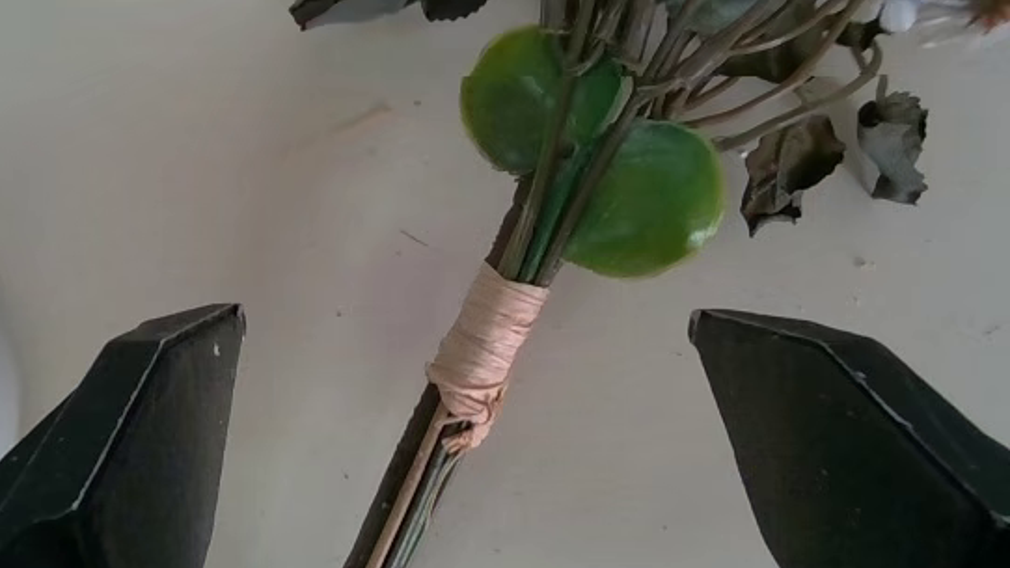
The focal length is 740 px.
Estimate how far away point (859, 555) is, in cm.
7.0
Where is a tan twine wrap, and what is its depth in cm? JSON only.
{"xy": [470, 369], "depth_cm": 12.4}
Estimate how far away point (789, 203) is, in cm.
13.5
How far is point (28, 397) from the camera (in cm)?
15.4
